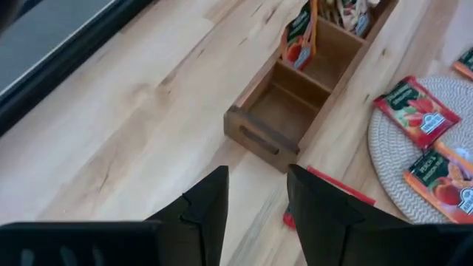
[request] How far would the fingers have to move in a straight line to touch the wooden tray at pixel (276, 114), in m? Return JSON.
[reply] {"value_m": 0.165}
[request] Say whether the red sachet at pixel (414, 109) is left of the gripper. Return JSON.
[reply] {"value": false}
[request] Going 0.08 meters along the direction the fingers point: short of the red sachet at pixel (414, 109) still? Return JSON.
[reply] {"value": true}
